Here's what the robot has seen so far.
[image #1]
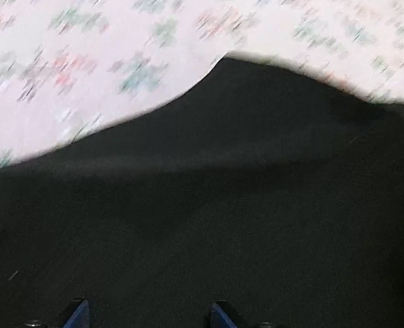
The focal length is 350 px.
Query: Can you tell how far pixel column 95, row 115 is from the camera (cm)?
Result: approx. 21.2 cm
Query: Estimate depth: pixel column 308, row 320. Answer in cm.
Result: approx. 14.1 cm
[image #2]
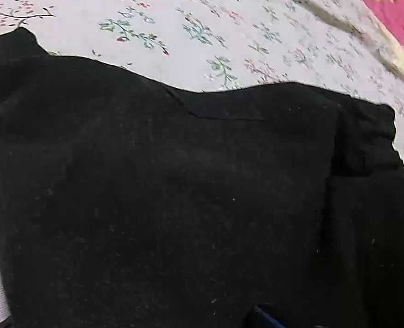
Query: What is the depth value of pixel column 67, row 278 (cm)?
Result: approx. 10.6 cm
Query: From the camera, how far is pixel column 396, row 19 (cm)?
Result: approx. 90.3 cm
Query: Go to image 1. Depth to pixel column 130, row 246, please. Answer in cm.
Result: approx. 14.5 cm
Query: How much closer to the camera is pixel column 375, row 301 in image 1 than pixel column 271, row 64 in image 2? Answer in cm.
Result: 16.7 cm
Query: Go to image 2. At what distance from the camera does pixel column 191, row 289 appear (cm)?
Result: approx. 12.6 cm
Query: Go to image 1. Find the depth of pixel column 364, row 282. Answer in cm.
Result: approx. 14.7 cm
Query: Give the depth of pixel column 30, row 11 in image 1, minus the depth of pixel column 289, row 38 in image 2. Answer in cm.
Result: -15.3 cm
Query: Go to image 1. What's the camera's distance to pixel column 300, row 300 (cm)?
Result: approx. 14.3 cm
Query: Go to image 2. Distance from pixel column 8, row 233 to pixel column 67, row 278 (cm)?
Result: approx. 2.8 cm
